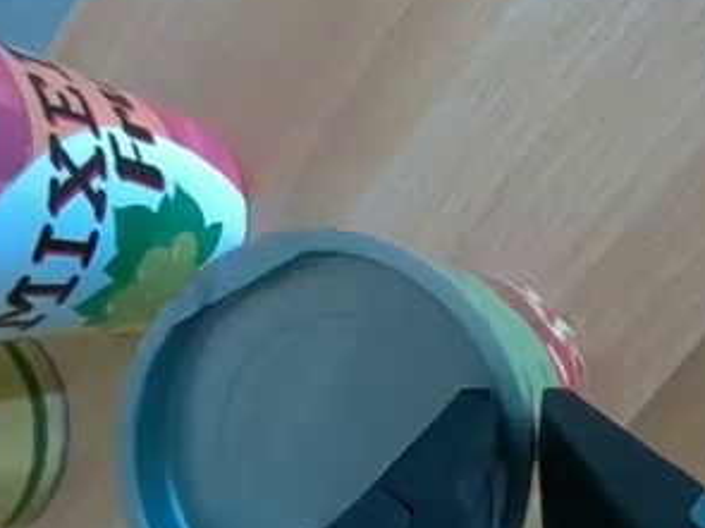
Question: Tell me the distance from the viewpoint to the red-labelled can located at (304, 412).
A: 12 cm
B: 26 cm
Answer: A

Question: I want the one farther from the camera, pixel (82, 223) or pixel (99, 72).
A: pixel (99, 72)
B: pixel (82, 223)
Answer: A

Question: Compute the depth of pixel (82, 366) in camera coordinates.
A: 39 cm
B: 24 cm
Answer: B

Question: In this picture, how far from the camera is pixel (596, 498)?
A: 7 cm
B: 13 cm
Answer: A

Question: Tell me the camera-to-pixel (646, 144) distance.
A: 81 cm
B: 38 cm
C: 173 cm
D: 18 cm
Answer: D

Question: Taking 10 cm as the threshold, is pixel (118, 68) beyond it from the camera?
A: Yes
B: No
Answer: A

